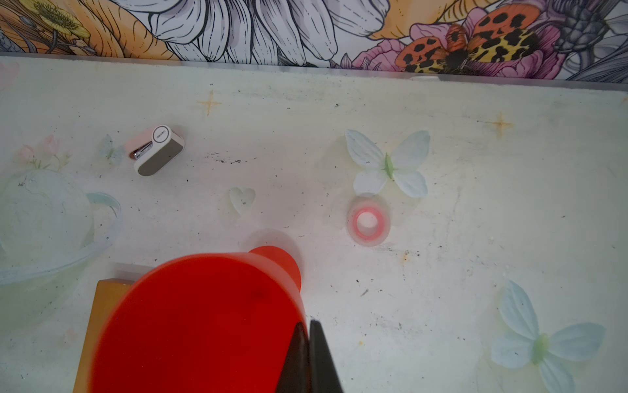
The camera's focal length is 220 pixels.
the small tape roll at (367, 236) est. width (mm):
50
